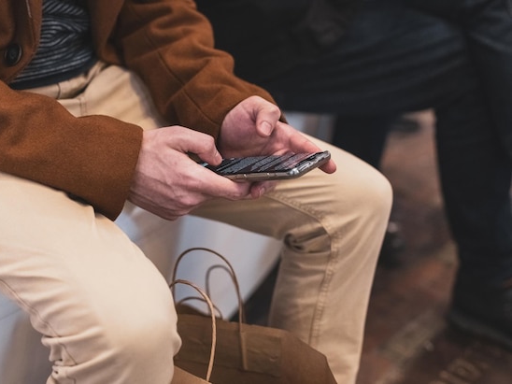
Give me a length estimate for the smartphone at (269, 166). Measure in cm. It measures roughly 14.0 cm.
